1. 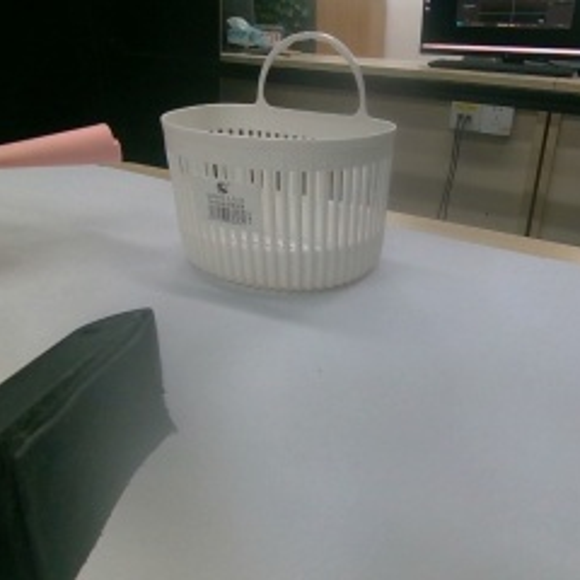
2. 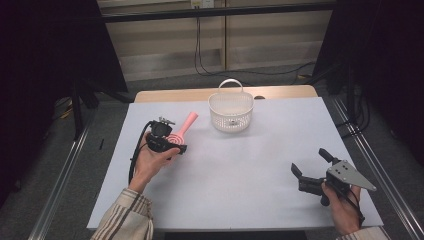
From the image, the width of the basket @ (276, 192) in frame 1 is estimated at 0.14m.
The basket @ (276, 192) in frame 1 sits 0.31m from the camera.
